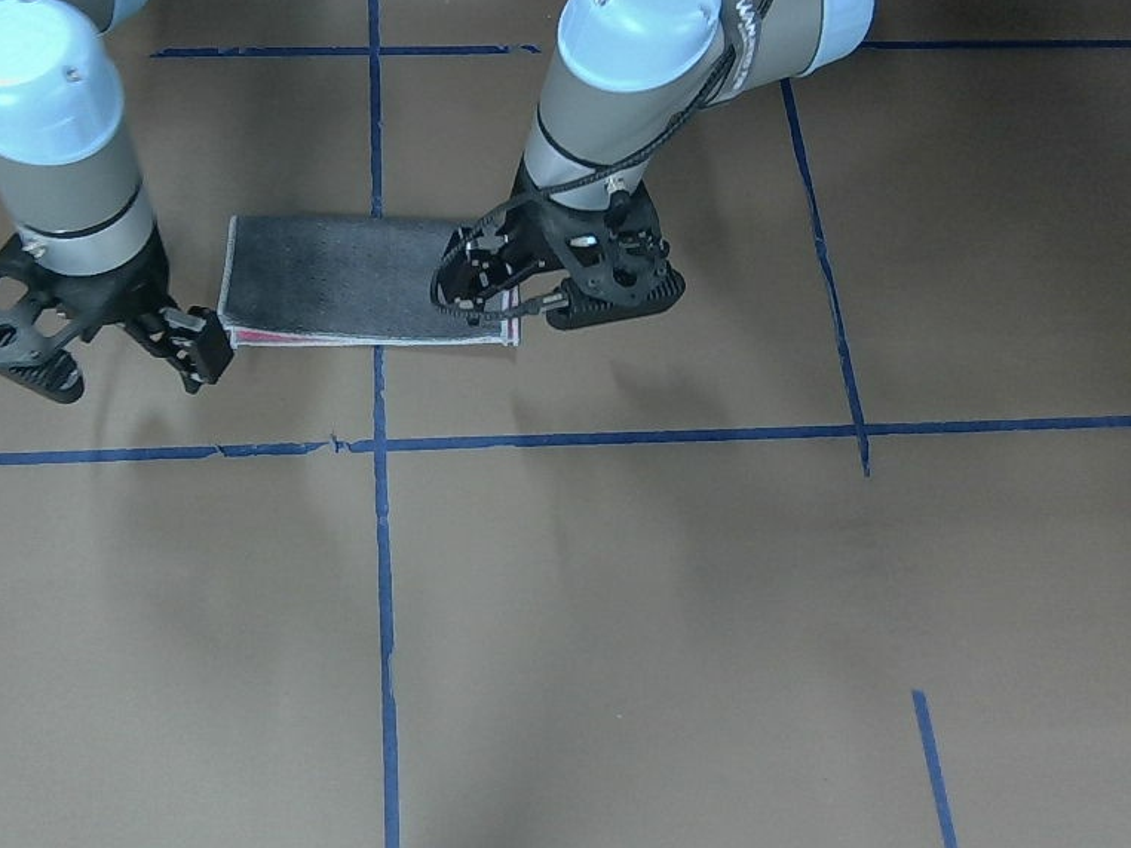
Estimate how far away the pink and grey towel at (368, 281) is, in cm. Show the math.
Edge pixels: (368, 217), (368, 345)
Actual size ~ 11.4 cm
Apparent size = 345 - 217 = 128 px
Focal length ~ 1020 px
Depth = focal length * actual size / apparent size = 1020 * 11.4 / 128 = 90.8 cm
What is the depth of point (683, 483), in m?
0.834
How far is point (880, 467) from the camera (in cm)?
84.4
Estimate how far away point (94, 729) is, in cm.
73.9
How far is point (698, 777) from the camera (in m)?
0.745
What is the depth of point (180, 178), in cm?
92.7
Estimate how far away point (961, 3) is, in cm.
105.8
